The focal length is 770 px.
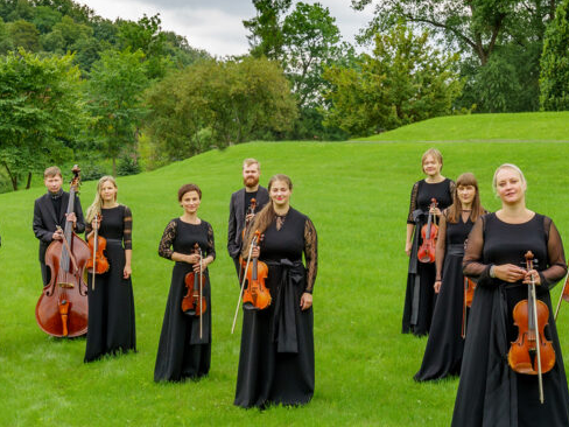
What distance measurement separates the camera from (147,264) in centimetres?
1834

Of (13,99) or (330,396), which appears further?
(13,99)

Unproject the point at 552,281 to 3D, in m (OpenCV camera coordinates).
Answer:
(2.05, 0.52, 5.85)

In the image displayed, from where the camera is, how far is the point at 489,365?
20.2ft

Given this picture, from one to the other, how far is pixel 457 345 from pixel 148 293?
816cm

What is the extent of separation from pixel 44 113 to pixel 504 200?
40.0 m

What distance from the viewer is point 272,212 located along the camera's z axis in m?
8.03

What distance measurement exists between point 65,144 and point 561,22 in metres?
31.4

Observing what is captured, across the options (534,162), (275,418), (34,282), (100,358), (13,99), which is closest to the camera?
(275,418)

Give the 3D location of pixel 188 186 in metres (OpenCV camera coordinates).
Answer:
(-1.15, -0.33, 9.22)

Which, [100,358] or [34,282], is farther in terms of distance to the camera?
[34,282]

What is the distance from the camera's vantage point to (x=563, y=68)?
4603cm

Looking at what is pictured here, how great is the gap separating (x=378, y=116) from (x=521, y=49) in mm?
12307

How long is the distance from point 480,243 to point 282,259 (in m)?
2.50

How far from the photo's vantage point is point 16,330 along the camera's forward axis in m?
12.7

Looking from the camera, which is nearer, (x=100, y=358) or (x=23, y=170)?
(x=100, y=358)

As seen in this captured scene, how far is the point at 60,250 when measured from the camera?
1041 cm

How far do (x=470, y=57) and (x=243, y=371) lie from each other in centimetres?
5410

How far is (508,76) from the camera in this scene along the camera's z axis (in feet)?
172

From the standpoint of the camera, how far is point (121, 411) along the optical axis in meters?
8.41

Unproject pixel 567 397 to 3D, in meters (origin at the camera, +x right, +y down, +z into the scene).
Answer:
(2.28, 1.48, 6.21)

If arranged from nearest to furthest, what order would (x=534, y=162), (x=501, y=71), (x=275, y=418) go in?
1. (x=275, y=418)
2. (x=534, y=162)
3. (x=501, y=71)

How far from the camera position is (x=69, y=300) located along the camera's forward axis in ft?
35.0
